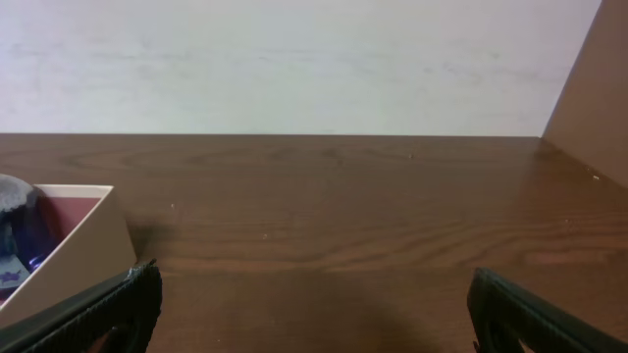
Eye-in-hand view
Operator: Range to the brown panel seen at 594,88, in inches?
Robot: I'd say 21.6 in.
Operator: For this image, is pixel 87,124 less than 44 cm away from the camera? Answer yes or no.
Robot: no
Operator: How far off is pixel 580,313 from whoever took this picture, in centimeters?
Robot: 29.2 cm.
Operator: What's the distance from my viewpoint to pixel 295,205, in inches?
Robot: I'd estimate 16.5 in.
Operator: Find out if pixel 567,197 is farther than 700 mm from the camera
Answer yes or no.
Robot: no
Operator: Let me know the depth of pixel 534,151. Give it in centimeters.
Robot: I'd estimate 60.1 cm.
